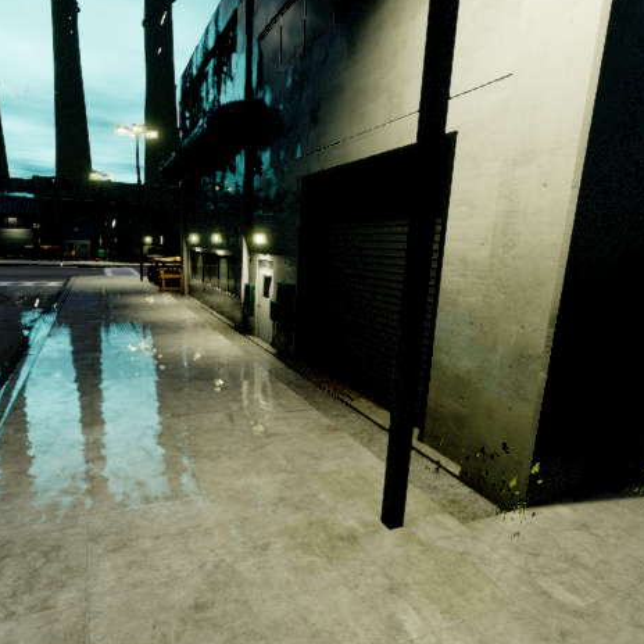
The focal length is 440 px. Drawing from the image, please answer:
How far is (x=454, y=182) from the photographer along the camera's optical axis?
640 cm

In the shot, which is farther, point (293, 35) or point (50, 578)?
point (293, 35)

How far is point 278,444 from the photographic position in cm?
646

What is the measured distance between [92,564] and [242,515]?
1.52 metres

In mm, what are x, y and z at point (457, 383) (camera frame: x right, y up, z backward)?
(1878, -887, -6408)

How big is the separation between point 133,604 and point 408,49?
803cm

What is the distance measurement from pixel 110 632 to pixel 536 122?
6184 millimetres

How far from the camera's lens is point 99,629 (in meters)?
3.12

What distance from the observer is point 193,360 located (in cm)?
1080

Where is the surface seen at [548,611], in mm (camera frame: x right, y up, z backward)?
(1875, -2419, -3751)

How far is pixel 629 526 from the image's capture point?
5.10 metres

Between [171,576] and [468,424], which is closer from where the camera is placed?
[171,576]

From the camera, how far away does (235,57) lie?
49.6 feet

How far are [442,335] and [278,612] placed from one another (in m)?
4.39

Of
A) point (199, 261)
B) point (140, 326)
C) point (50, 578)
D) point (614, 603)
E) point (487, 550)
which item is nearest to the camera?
point (50, 578)

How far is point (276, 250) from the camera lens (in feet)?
40.5

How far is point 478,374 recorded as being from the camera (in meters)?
5.79

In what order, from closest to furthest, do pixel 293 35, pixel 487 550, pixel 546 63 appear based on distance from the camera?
pixel 487 550 < pixel 546 63 < pixel 293 35

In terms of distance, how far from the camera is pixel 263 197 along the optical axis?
13.2m

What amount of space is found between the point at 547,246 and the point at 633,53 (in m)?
1.90

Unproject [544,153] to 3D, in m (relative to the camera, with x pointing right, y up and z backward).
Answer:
(2.30, 1.74, -4.96)

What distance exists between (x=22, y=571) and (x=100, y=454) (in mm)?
2227
